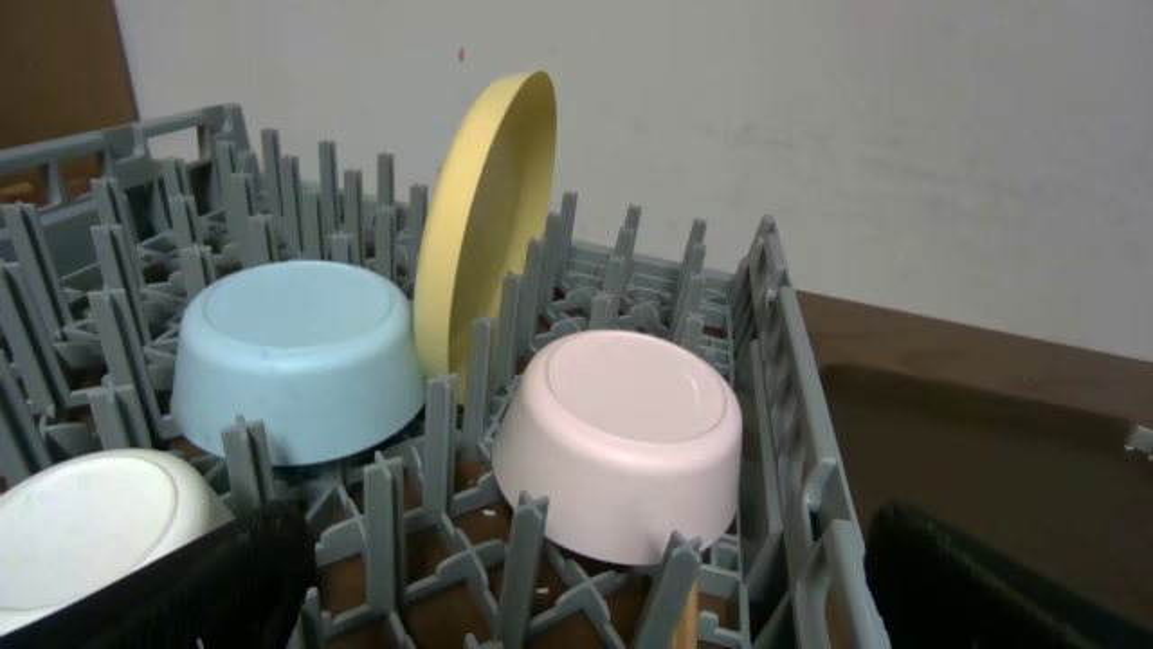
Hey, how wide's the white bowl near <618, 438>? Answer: 10.3 centimeters
